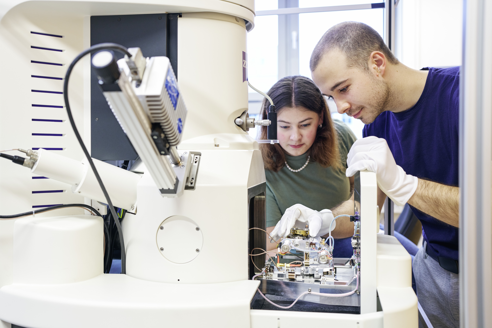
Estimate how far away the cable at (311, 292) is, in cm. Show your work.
Edges: (256, 289), (358, 290)
Physical size ≈ 24.0 cm
Size in pixels = √((358 − 256)² + (290 − 289)²) = 102 px
Focal length ≈ 480 px
Depth = focal length × physical size / size in pixels = 480 × 24.0 / 102 = 112.9 cm
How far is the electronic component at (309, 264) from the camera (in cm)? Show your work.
Edges: (254, 276), (358, 283)
Physical size ≈ 26.7 cm
Size in pixels = √((358 − 254)² + (283 − 276)²) = 104 px
Depth = focal length × physical size / size in pixels = 480 × 26.7 / 104 = 123.2 cm
